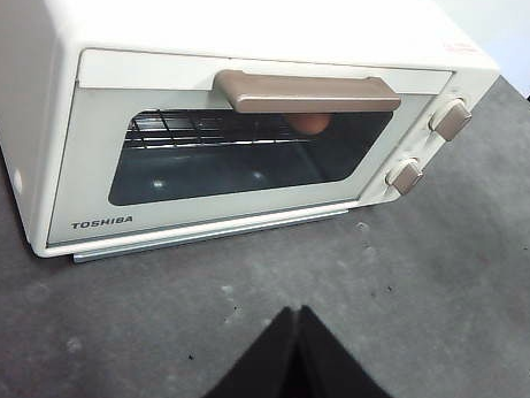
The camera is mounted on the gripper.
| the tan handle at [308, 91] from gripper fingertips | 8.5in. |
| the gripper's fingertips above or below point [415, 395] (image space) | Above. |
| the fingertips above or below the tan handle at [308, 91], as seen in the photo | Below. |
